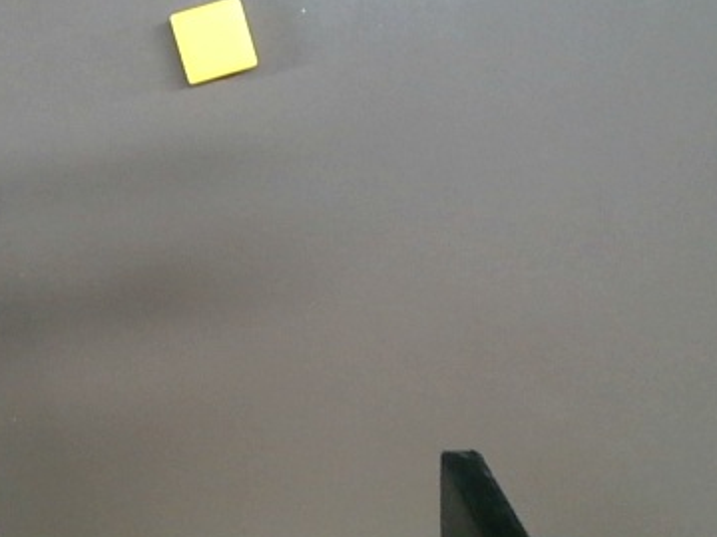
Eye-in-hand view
Measured at the fingertips, my distance to the yellow block is 41.7 centimetres.
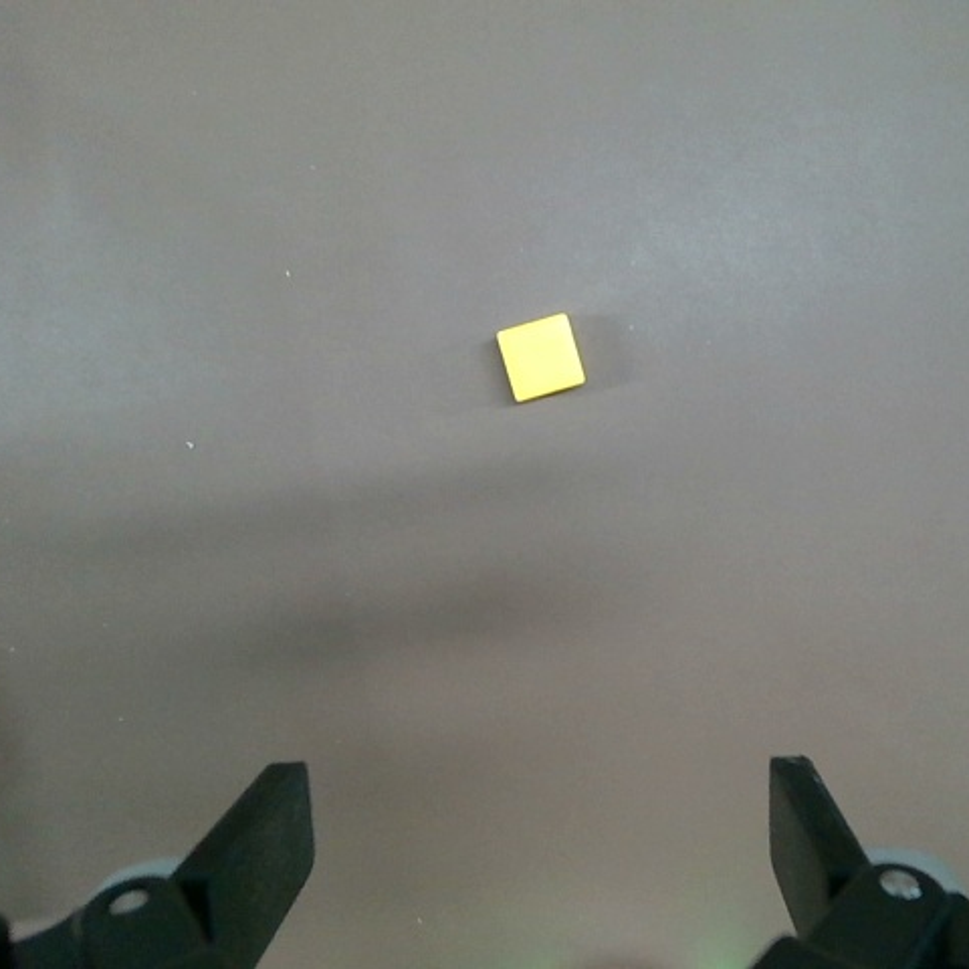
Measured at the fingertips, my distance to the yellow block is 41.8 centimetres.
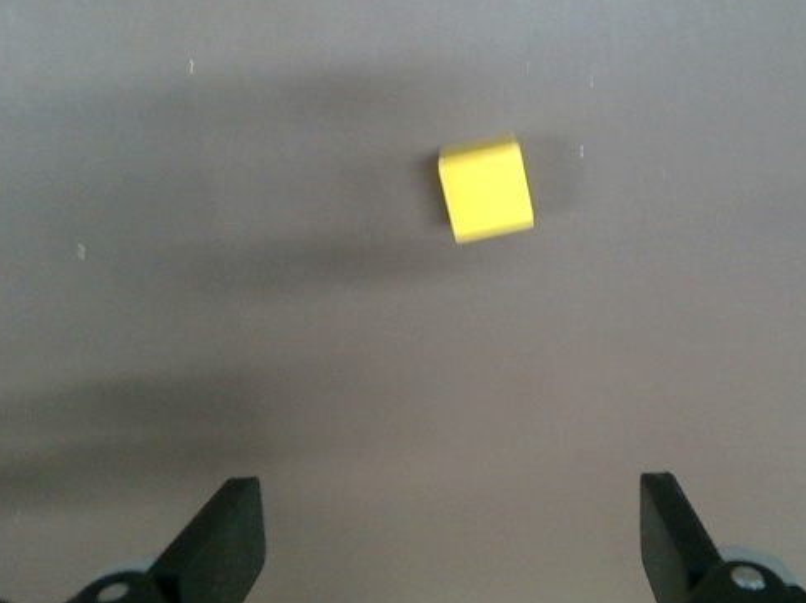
Measured at the fingertips, my distance to the yellow block is 24.8 centimetres.
